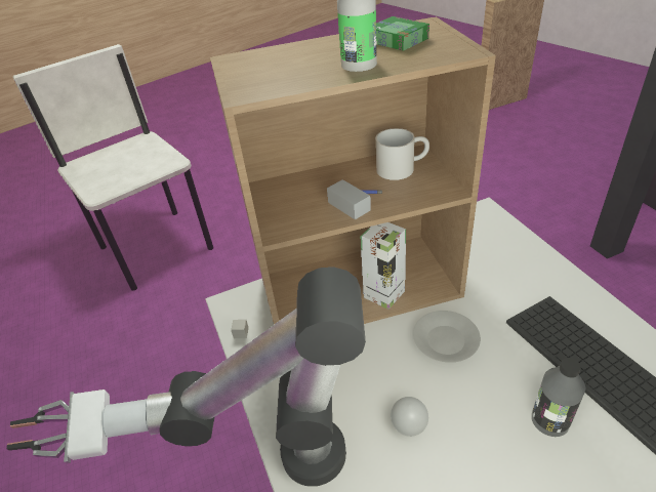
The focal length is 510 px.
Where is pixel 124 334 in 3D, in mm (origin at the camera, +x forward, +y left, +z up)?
(2002, 805, -351)

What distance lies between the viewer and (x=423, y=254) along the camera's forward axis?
1.29m

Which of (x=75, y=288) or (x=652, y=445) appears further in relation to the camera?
(x=75, y=288)

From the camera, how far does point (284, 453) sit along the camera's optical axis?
894 mm

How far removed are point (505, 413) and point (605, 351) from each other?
255 millimetres

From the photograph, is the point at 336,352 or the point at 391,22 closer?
the point at 336,352

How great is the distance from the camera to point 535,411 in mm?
916

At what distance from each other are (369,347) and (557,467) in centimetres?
41.2

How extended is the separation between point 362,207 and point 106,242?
1888mm

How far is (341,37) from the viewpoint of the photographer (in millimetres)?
797

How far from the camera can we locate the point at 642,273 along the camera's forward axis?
201.8 cm

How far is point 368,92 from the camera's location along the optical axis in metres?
1.05

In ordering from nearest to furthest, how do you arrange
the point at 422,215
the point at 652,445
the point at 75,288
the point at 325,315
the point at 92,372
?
the point at 325,315, the point at 652,445, the point at 422,215, the point at 92,372, the point at 75,288

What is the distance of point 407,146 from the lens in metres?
1.02

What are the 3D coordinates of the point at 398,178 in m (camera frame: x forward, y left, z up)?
(1.063, -0.147, 0.141)

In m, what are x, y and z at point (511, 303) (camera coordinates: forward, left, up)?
(1.157, -0.421, -0.132)

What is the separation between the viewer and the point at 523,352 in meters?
1.05

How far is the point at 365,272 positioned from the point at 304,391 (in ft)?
1.44

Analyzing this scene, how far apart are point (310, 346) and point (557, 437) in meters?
0.55

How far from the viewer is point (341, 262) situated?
1292mm

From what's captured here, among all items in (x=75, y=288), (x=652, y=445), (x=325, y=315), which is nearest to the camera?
(x=325, y=315)

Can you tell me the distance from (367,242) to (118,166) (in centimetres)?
143.4
